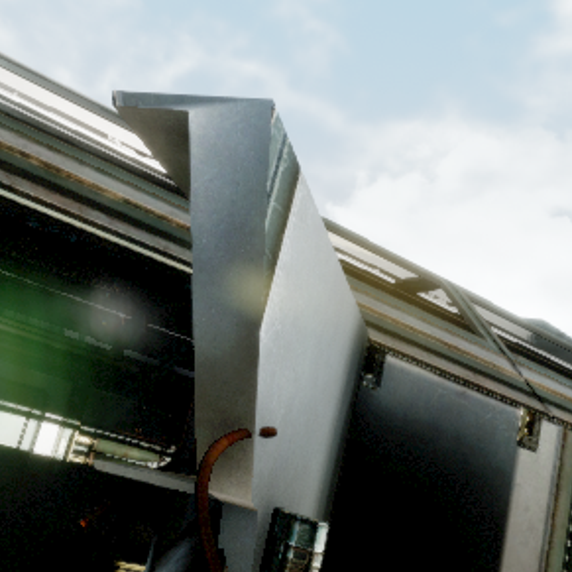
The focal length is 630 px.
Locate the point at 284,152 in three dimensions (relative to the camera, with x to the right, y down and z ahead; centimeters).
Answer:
(-1, -24, 114)

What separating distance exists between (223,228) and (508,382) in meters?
2.71

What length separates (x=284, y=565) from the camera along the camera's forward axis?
51.3 inches

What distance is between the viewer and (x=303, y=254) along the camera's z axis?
1.37 metres

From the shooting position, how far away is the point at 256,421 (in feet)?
4.02

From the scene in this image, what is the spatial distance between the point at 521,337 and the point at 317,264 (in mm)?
7028

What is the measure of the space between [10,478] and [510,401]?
8.42 meters

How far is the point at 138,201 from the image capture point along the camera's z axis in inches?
96.1

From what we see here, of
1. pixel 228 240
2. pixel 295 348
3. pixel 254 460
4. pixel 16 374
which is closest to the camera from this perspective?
pixel 228 240

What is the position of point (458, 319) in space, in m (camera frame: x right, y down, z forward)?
(1.29, 0.26, 5.09)

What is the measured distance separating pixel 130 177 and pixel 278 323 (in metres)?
1.54

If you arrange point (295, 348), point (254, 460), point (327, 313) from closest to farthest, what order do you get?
point (254, 460)
point (295, 348)
point (327, 313)

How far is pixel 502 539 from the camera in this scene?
2.86 meters

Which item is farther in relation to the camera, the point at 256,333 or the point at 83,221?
the point at 83,221

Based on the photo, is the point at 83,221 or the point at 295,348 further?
the point at 83,221

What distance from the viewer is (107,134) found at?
4.86 metres

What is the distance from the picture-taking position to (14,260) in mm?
6907

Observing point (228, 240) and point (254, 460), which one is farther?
point (254, 460)

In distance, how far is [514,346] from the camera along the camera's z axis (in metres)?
5.47

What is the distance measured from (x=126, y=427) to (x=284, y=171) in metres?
9.90

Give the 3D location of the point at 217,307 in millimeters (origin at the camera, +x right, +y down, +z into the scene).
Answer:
(-135, 41, 1170)

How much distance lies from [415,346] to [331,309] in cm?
143

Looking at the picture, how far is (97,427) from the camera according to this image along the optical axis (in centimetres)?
1022
